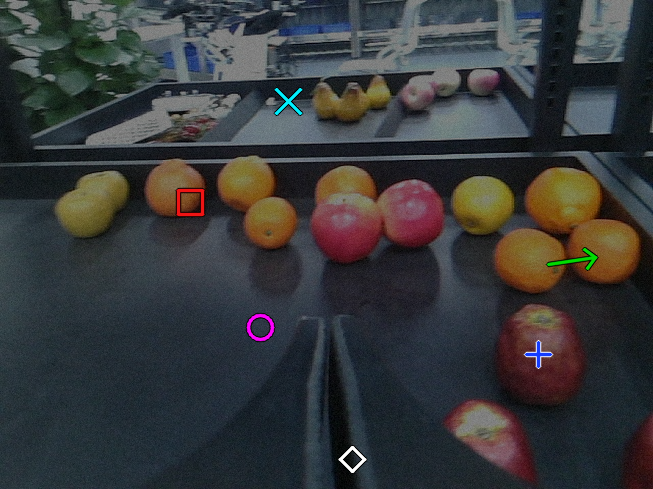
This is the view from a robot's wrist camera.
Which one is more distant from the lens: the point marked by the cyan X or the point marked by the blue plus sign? the point marked by the cyan X
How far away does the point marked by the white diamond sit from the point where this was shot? 7.0 cm
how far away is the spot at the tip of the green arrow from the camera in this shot 57.6 cm
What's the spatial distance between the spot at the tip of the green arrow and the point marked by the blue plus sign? 22.4 cm
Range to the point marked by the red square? 87.0 cm
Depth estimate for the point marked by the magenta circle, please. 57.6 cm
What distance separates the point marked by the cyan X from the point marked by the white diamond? 168.0 cm
